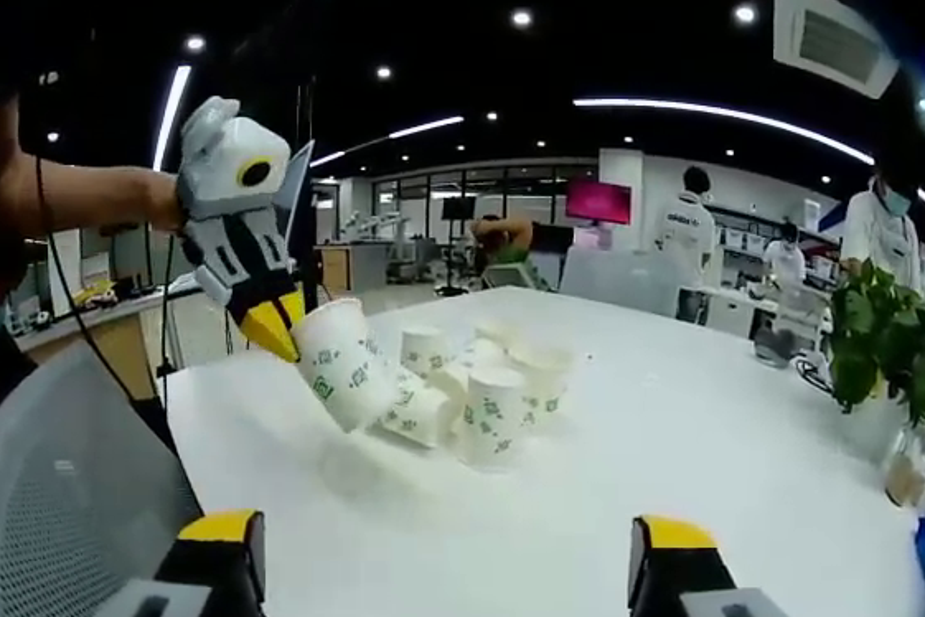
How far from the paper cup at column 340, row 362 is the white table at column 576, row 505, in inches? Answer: 9 in
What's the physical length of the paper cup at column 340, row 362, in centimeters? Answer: 9 cm
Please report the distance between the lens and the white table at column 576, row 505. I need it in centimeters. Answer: 26 cm
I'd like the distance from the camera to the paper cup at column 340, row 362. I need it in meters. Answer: 0.23 m
